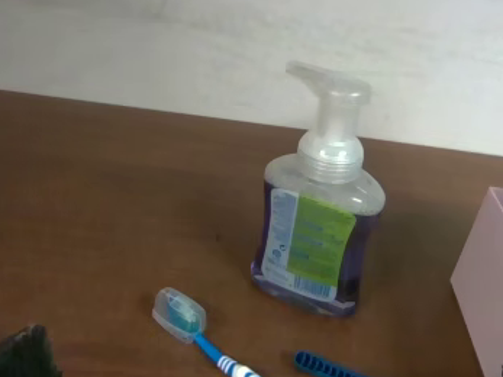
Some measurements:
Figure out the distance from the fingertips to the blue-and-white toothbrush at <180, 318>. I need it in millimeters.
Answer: roughly 221 millimeters
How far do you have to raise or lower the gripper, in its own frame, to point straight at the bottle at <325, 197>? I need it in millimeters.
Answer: down 64 millimeters
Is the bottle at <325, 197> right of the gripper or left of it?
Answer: right
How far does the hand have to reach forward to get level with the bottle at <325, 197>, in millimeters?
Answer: roughly 186 millimeters
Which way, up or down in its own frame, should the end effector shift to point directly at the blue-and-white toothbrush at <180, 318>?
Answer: down
